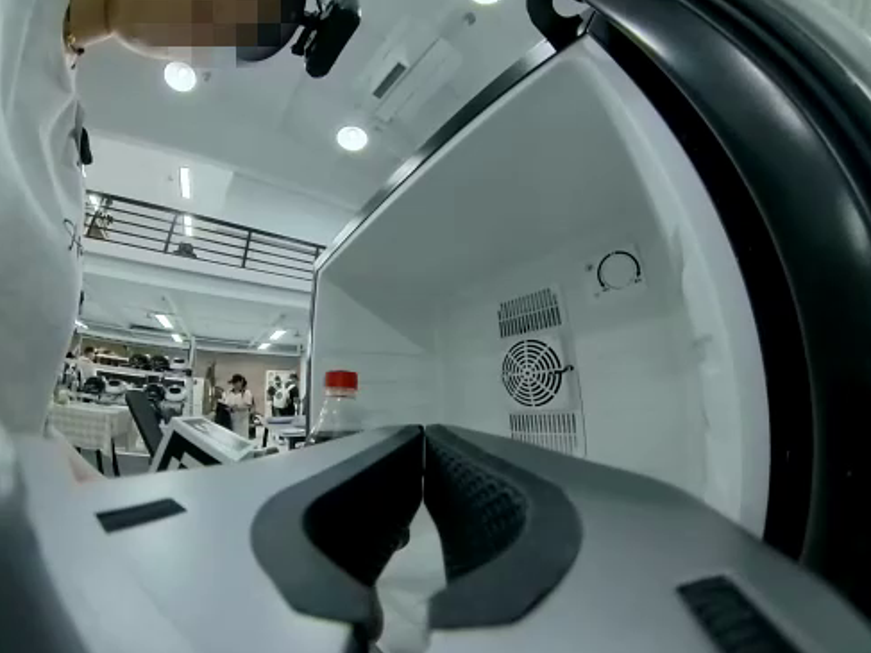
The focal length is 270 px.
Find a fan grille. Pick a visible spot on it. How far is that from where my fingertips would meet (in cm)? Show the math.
Where the fingertips would meet: at (410, 421), depth ≈ 10.7 cm
Fan grille: at (535, 373), depth ≈ 30.8 cm
Forward = object depth - fingertip depth = 30.8 - 10.7 = 20.1 cm
Right of the fingertips ≈ 13.8 cm
Down from the fingertips ≈ 4.2 cm
Distance = √(forward² + right² + down²) = √(20.1² + 13.8² + 4.2²) = 24.7 cm
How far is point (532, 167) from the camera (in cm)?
18.5
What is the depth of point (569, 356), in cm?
28.3
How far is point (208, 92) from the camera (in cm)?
257.4
